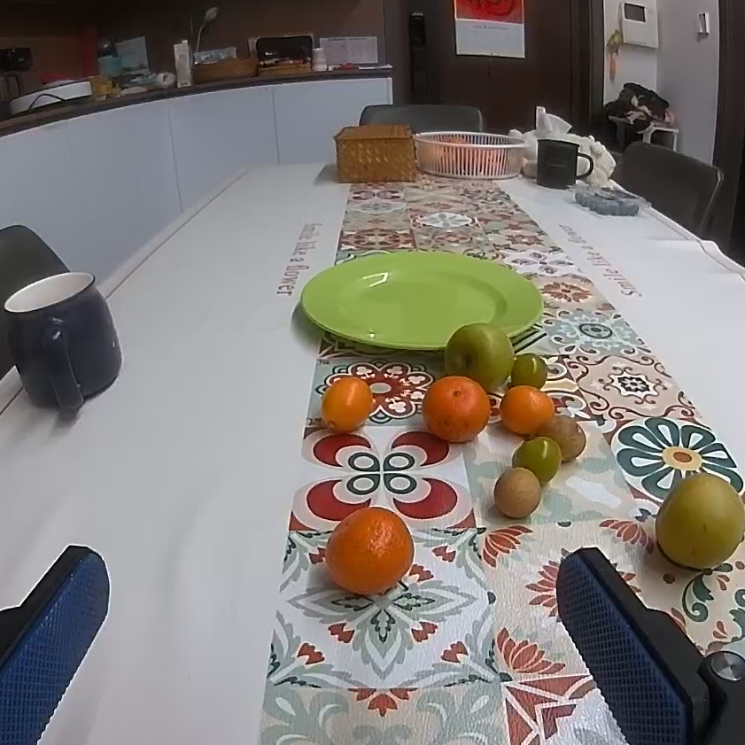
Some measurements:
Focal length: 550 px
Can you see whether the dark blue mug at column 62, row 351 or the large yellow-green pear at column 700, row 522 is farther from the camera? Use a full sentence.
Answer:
Comparing how far the dark blue mug at column 62, row 351 and the large yellow-green pear at column 700, row 522 are from the camera, the farther is the dark blue mug.
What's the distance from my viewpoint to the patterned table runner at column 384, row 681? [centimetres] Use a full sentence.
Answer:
The depth of the patterned table runner at column 384, row 681 is 20.4 centimeters.
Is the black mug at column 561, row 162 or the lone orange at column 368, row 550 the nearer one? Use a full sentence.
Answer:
In the comparison between the black mug at column 561, row 162 and the lone orange at column 368, row 550, the closer to the camera is the lone orange.
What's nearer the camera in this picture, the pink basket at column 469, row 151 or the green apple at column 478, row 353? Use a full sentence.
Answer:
Comparing how far the pink basket at column 469, row 151 and the green apple at column 478, row 353 are from the camera, the nearer is the green apple.
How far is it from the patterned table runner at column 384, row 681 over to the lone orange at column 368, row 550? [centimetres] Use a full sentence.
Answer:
The distance of the patterned table runner at column 384, row 681 from the lone orange at column 368, row 550 is about 5.8 centimeters.
